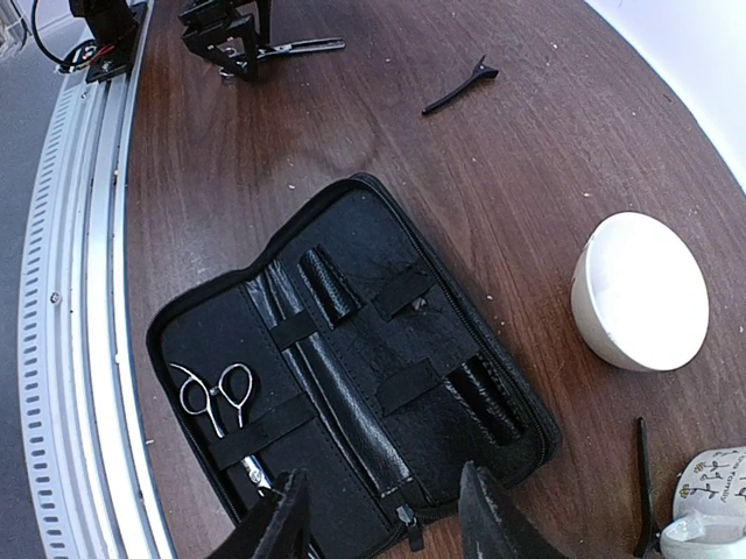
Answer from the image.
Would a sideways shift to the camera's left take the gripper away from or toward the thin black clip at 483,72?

away from

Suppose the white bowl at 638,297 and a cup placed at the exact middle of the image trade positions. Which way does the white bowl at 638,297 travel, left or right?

left

